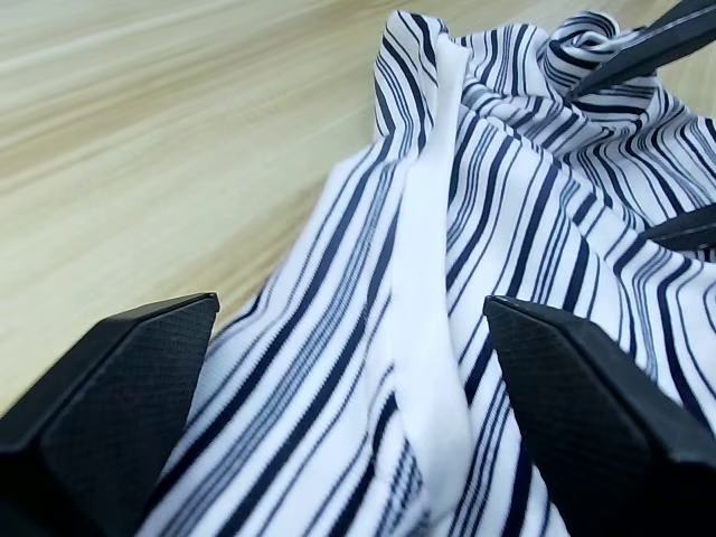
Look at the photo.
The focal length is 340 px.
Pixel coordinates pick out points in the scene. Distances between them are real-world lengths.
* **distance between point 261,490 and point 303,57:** 0.238 meters
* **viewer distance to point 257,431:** 0.088 meters
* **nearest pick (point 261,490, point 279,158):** point 261,490
